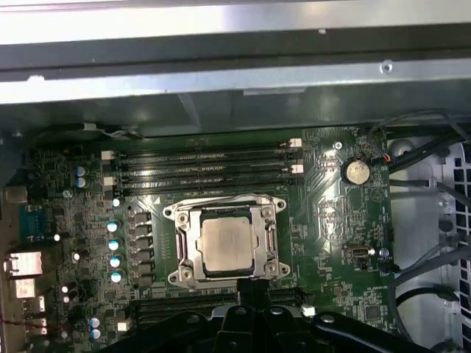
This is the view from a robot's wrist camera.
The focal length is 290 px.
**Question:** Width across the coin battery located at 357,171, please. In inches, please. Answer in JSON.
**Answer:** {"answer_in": 1.0}

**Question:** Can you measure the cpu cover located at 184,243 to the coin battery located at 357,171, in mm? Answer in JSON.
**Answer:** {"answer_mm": 155}

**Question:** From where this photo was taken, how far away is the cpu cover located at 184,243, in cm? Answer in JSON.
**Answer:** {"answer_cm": 24.0}

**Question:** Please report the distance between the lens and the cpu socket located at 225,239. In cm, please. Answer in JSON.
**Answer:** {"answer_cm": 23.7}

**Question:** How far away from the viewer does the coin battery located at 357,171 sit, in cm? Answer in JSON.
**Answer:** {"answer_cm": 24.3}

